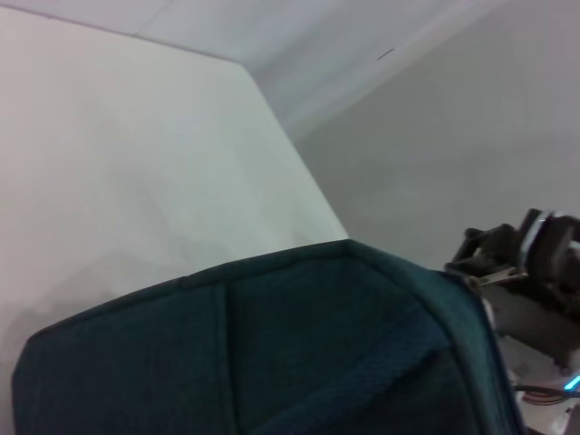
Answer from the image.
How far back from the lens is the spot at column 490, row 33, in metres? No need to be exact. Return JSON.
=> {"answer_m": 1.4}
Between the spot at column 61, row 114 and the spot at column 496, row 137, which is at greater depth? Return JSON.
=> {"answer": "spot at column 496, row 137"}
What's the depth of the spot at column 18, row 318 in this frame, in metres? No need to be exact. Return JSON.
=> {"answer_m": 0.3}
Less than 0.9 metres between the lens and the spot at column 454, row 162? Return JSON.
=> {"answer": false}
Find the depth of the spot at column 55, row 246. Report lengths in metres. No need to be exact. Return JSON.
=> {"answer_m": 0.3}
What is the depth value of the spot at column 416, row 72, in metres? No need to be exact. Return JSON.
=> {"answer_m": 1.4}
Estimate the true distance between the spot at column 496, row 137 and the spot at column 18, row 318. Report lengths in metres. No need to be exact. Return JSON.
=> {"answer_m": 1.3}
